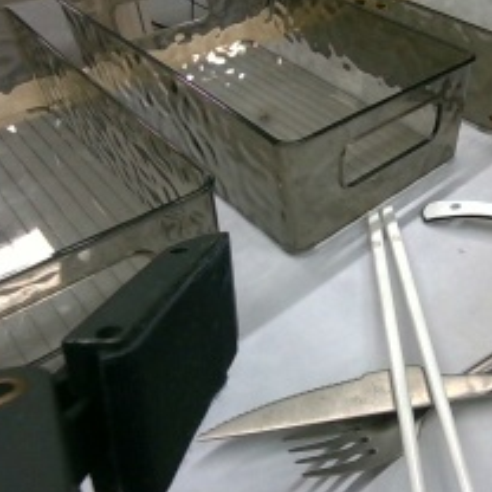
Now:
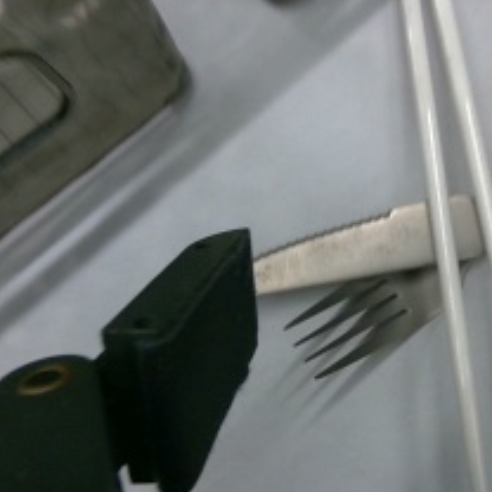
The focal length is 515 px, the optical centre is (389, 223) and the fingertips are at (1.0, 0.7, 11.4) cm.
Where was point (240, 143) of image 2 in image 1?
[260, 334]
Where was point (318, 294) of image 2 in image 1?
[308, 436]
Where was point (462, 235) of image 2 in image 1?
[415, 391]
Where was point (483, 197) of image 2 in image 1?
[430, 367]
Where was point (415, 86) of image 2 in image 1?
[381, 299]
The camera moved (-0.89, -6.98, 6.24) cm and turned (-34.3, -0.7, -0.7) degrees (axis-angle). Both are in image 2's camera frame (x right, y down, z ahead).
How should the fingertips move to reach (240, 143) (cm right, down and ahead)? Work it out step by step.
In image 1: (260, 334)
Lens distortion: small
Without the rotation = (260, 334) rotated by (34.3, 0.7, 0.7) degrees = (260, 12)
Parallax in y = 12 − 143 = -131 px
Pixels from centre = 12 − 223 = -211 px
Depth = (focal length × move down − pixels from centre × move ahead) ÷ parallax = (515 × (-6.98) − (-211) × 6.24) ÷ (-131) = (-3594.7 − (-1316.64)) ÷ (-131) = -2278.06 ÷ (-131) = 17.4 cm
Right of the camera = (x − centre x) × depth ÷ focal length = (240 − 389) × 17.4 ÷ 515 = -5.0 cm
Down from the camera = (y − centre y) × depth ÷ focal length = (143 − 223) × 17.4 ÷ 515 = -2.7 cm
From the fingertips = (right, down, depth) − fingertips = (-5.0, -2.7, 17.4) − (1.0, 0.7, 11.4) = (-6.0, -3.4, 6.0) cm
If I closed now, would that point be between the fingertips? no
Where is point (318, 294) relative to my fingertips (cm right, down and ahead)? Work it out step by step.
In image 1: (308, 436)
Lens distortion: small
Without the rotation = (308, 436) rotated by (34.3, 0.7, 0.7) degrees = (318, 114)
Parallax in y = 114 − 294 = -180 px
Pixels from centre = 114 − 223 = -109 px
Depth = (focal length × move down − pixels from centre × move ahead) ÷ parallax = (515 × (-6.98) − (-109) × 6.24) ÷ (-180) = (-3594.7 − (-680.16)) ÷ (-180) = -2914.54 ÷ (-180) = 16.2 cm
Right of the camera = (x − centre x) × depth ÷ focal length = (318 − 389) × 16.2 ÷ 515 = -2.2 cm
Down from the camera = (y − centre y) × depth ÷ focal length = (294 − 223) × 16.2 ÷ 515 = 2.2 cm
From the fingertips = (right, down, depth) − fingertips = (-2.2, 2.2, 16.2) − (1.0, 0.7, 11.4) = (-3.2, 1.5, 4.8) cm
If I closed now, would that point be between the fingertips? no
